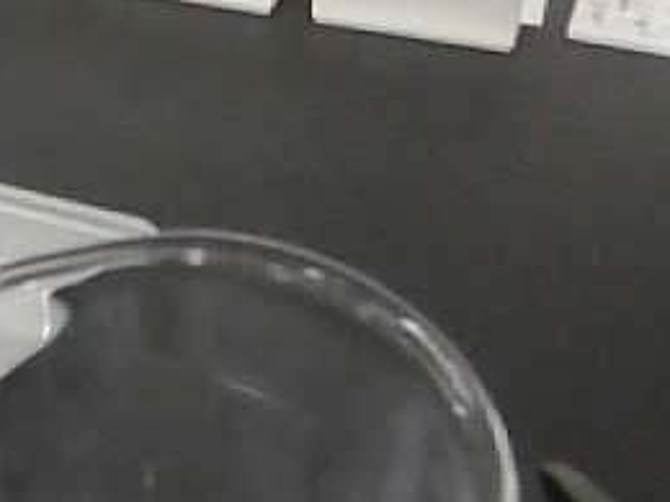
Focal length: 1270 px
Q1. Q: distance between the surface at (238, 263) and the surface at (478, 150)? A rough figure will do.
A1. About 59 centimetres

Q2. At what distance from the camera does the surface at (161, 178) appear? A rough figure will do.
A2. About 65 centimetres

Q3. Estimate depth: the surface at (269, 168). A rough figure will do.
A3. About 67 centimetres

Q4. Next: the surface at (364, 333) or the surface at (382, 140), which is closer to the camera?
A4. The surface at (364, 333)

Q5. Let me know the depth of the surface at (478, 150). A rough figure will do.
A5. About 70 centimetres

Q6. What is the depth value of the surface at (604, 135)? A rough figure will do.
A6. About 73 centimetres

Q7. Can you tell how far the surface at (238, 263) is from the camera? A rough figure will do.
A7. About 11 centimetres

